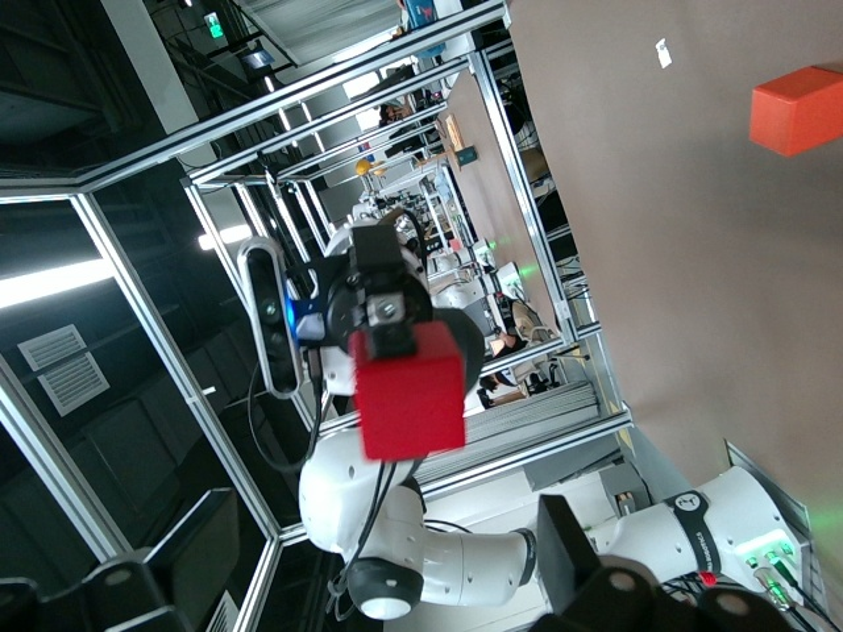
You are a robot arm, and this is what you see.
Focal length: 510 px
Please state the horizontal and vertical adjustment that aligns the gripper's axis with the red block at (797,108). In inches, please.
The sideways and vertical offset from the gripper's axis to the red block at (797,108) is 12 in right and 8 in up.
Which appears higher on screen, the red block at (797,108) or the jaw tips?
In the photo, the red block at (797,108) appears higher than the jaw tips.
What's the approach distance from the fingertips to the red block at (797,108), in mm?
It's 255 mm.
